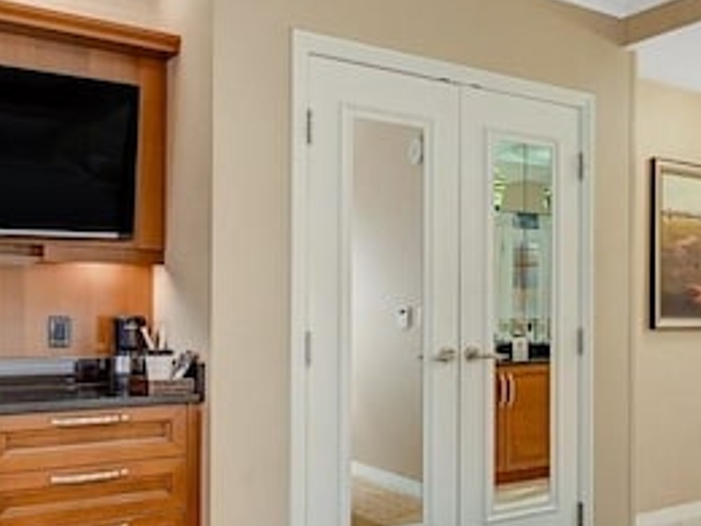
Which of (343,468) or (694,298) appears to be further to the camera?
(694,298)

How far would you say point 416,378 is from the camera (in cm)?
333

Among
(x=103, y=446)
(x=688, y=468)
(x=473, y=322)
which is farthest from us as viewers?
(x=688, y=468)

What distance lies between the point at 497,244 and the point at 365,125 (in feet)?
2.50

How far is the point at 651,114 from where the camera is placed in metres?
4.49

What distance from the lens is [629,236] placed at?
3.82 m

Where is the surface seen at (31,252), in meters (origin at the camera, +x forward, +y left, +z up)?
(3.33, 1.11, 0.03)

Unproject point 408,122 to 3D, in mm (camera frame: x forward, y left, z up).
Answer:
(3346, -251, 557)

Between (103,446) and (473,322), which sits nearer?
(103,446)

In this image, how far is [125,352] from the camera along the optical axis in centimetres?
344

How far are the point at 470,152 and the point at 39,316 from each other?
5.88 ft

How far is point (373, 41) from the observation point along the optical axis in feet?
10.8

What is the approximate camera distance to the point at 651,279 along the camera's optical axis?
14.5 feet

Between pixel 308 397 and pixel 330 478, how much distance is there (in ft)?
1.05

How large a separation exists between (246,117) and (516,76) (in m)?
1.22

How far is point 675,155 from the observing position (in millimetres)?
4551

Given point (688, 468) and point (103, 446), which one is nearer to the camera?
point (103, 446)

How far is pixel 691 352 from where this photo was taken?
4.52 metres

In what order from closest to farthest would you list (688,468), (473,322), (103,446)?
(103,446) → (473,322) → (688,468)

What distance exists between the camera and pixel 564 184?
3.68 m

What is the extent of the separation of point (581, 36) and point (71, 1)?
83.4 inches

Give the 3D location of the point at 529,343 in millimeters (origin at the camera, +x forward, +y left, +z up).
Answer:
(3590, -808, -362)

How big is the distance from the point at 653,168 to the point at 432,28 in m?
1.80
